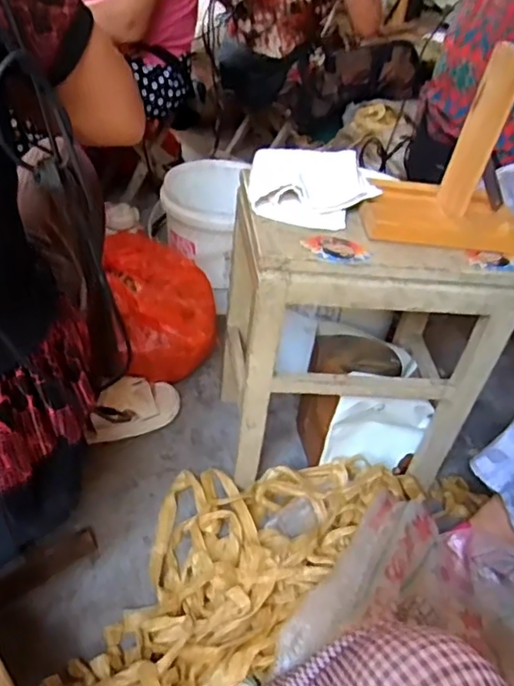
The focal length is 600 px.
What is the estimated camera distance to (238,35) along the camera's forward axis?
1786 millimetres

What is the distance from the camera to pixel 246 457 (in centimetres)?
92.2

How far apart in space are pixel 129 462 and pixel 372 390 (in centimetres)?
44.5

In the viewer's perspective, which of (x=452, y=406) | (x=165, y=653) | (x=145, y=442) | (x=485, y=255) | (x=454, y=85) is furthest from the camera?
(x=454, y=85)

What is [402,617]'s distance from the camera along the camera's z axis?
67.0 cm

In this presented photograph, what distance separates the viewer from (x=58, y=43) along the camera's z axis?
539 millimetres

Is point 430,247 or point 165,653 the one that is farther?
point 430,247

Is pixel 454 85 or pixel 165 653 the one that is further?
pixel 454 85

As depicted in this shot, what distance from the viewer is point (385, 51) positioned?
1.80 meters

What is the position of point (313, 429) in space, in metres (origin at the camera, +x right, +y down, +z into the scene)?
(0.095, 0.148, 1.002)

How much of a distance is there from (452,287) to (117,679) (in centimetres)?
64.5

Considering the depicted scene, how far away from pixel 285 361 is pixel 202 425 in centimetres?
19.9

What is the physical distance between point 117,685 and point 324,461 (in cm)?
48.1

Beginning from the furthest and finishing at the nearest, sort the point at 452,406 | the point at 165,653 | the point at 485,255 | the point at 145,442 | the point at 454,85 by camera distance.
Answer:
the point at 454,85, the point at 145,442, the point at 452,406, the point at 485,255, the point at 165,653

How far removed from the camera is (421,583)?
718 millimetres

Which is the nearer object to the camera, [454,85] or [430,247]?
[430,247]

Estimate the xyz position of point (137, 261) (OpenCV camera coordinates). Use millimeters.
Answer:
(-230, -152, 1160)

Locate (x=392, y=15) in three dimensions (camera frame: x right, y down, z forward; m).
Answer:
(0.443, -1.064, 2.115)

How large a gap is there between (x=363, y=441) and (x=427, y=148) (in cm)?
79.0

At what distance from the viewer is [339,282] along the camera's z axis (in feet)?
2.49

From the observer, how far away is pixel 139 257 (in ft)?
3.83

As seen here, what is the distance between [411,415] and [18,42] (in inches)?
28.92

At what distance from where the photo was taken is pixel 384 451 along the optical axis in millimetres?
1032
